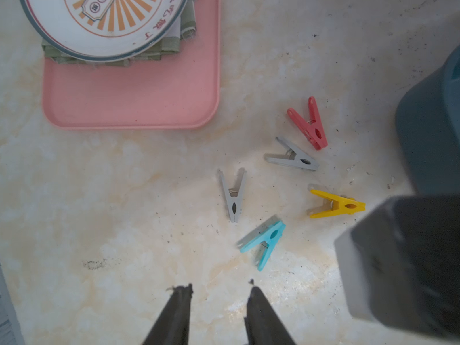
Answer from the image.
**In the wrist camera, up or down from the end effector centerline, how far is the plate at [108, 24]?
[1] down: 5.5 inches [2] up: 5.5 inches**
2

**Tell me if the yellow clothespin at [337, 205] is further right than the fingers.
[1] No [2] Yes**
2

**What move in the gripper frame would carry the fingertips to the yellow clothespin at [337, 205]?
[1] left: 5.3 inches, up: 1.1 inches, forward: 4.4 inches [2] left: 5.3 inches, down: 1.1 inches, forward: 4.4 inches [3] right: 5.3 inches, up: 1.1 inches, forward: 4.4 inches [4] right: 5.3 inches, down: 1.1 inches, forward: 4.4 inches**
4

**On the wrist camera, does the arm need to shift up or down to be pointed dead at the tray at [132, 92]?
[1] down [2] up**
2

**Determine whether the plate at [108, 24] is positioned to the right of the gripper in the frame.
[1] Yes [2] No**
2

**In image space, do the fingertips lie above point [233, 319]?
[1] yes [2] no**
1

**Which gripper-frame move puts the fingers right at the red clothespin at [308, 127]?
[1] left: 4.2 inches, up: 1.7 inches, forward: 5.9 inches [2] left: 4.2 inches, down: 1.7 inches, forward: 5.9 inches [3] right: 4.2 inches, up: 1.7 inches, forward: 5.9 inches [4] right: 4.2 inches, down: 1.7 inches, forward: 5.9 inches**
3

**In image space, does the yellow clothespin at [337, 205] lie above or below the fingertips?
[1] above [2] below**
1

